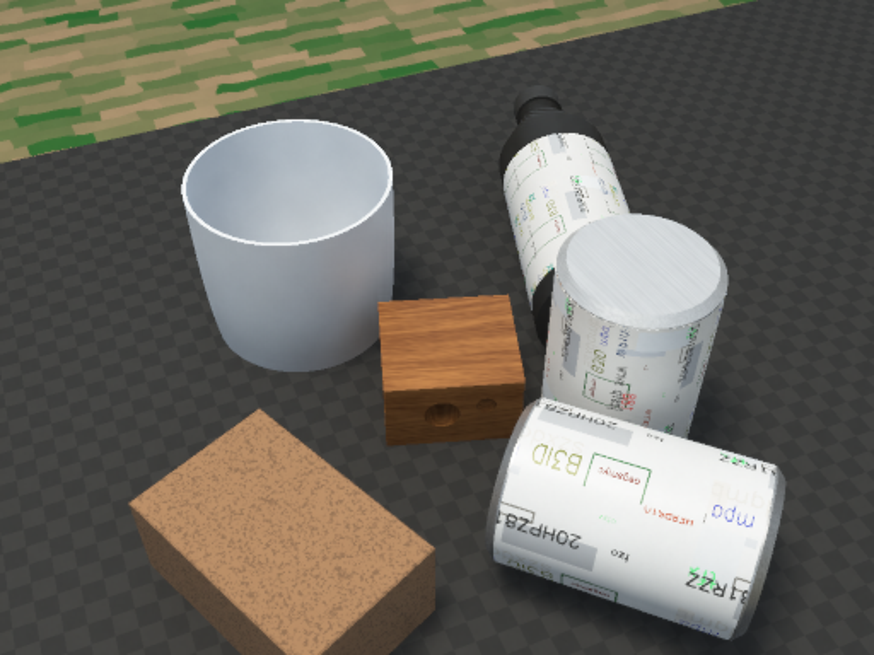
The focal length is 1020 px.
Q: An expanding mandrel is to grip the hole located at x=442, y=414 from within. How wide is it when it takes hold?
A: 1.8 centimeters.
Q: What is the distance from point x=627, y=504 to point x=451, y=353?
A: 13.0 centimeters.
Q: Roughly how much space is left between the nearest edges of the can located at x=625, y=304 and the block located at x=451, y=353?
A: 1.1 centimeters.
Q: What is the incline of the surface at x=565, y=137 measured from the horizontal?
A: 2 deg.
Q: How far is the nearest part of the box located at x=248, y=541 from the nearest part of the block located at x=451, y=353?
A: 5.0 centimeters.
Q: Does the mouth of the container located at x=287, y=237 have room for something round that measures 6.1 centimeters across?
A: Yes.
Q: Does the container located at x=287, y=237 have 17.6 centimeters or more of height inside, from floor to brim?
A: No.
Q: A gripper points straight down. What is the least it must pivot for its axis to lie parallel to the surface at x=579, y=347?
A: 0 deg.
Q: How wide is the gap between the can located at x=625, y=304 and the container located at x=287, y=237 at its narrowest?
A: 9.5 centimeters.
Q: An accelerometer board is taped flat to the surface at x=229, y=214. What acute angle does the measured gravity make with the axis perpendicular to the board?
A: 88 deg.
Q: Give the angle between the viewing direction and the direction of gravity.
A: 45 deg.
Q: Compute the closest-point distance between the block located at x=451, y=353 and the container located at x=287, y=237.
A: 0.7 centimeters.
